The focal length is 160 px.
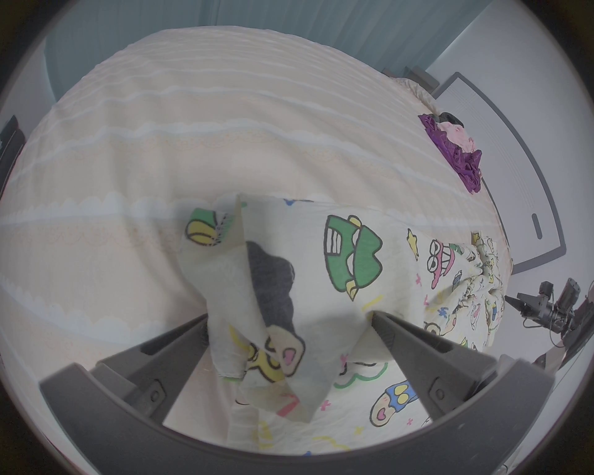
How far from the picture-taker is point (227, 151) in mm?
104

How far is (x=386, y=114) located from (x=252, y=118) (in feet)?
0.998

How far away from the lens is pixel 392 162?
178 millimetres

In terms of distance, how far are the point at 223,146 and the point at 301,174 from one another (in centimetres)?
6.4

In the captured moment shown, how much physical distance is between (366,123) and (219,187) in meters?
0.228

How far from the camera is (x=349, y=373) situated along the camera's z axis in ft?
0.234

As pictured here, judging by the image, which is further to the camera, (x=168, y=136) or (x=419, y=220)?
(x=419, y=220)

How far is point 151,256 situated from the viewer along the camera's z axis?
6.8 cm

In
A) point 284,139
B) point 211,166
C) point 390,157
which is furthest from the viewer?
point 390,157

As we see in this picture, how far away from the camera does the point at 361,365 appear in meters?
0.073

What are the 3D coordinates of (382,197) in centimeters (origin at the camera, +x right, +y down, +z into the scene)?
(8.4, -3.9, 14.3)

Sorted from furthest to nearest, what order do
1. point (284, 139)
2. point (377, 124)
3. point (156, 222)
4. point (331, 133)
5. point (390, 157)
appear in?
1. point (377, 124)
2. point (390, 157)
3. point (331, 133)
4. point (284, 139)
5. point (156, 222)

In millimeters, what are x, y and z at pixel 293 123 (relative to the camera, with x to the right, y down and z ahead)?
(-2, -111, 137)

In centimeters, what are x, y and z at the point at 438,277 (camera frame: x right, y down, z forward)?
(12.4, 3.5, 11.0)

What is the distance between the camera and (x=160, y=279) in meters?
0.066

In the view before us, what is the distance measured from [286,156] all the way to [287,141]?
0.062ft

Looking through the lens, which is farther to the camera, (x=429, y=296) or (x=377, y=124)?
(x=377, y=124)

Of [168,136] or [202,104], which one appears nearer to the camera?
[168,136]

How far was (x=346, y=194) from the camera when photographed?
0.413 feet

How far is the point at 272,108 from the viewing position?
0.449 ft

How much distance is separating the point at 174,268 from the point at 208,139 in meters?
0.097

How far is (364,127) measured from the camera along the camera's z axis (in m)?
0.187

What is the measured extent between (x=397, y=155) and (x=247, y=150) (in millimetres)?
206
